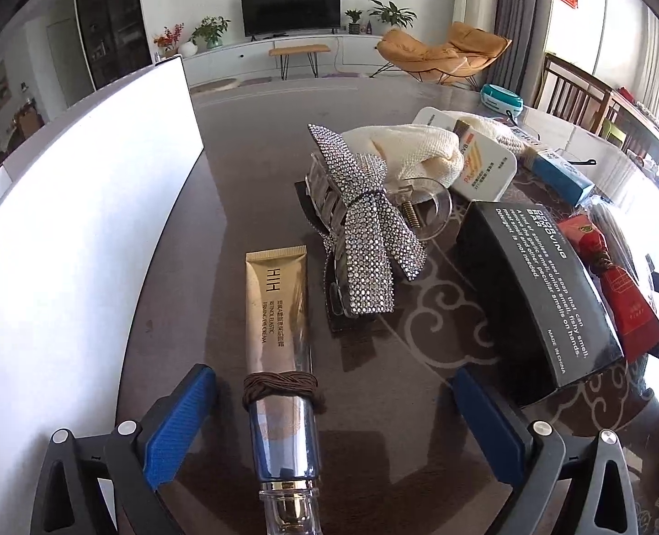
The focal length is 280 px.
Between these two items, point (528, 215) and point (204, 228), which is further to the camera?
point (204, 228)

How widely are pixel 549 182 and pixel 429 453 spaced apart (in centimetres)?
26.0

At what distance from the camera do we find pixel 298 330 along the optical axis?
0.109m

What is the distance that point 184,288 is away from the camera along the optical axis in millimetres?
142

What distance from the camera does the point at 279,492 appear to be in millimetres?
68

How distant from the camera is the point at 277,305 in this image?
0.116 m

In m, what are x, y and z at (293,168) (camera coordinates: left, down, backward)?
(0.028, -0.077, -0.208)

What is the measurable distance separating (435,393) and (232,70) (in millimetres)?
2895

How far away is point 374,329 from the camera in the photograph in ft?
0.413

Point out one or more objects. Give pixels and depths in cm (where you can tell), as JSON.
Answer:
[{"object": "brown hair tie", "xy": [278, 384]}, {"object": "white container", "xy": [88, 207]}, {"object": "black soap box", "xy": [537, 290], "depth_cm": 9.6}, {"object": "gold eye cream tube", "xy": [276, 336], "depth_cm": 10.7}, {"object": "rhinestone bow hair clip", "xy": [368, 225], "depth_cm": 10.1}]

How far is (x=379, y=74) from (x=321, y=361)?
94.93 inches

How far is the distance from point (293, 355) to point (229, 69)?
9.415ft

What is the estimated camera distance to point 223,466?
87 millimetres

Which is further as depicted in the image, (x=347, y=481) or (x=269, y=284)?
(x=269, y=284)

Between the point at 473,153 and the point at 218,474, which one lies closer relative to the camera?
the point at 218,474

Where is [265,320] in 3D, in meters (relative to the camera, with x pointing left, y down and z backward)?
(0.026, 0.021, -0.111)

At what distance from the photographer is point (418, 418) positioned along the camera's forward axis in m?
0.100

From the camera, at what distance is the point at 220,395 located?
107mm
